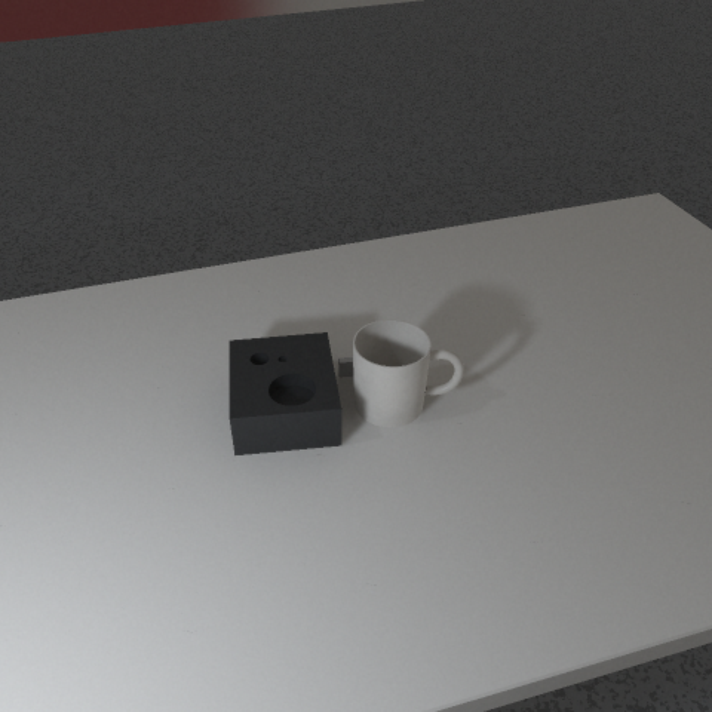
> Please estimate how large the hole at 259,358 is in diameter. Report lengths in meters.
about 0.021m
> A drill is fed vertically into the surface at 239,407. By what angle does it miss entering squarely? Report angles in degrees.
about 0°
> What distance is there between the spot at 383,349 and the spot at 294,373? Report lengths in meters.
about 0.106m
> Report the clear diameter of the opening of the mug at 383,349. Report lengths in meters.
about 0.076m
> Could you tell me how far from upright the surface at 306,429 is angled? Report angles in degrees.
about 0°
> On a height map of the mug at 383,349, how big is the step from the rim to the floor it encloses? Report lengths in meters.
about 0.081m
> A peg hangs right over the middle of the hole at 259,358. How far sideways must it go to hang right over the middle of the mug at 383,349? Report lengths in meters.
about 0.140m
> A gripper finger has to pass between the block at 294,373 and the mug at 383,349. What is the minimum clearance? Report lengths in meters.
about 0.020m
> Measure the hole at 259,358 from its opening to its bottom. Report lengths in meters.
about 0.014m
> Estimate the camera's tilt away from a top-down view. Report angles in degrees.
about 51°
